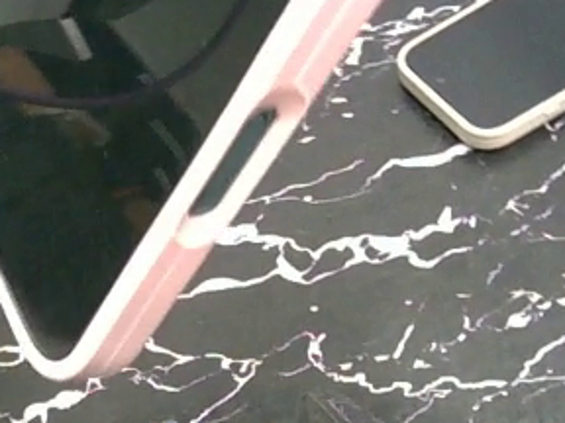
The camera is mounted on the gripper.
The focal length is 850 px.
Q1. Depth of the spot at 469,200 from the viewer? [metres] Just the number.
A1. 0.396

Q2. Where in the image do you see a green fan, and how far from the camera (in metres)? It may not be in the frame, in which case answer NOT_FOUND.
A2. NOT_FOUND

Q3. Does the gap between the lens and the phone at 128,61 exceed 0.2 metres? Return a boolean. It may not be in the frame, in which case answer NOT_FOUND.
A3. false

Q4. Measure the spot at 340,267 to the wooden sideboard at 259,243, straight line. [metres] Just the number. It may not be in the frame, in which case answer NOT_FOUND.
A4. NOT_FOUND

